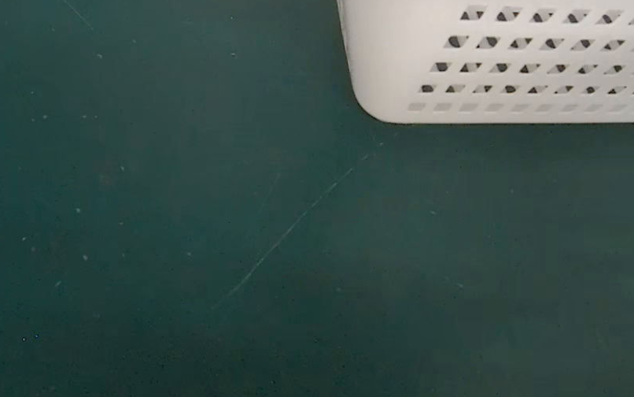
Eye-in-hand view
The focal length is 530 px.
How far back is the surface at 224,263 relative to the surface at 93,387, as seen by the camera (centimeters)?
2.4 cm

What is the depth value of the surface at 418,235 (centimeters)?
19.3 cm

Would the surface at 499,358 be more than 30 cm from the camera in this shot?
no

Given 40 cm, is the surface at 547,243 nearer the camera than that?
yes

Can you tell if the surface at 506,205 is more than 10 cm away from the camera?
yes

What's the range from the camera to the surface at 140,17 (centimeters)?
23.9 cm

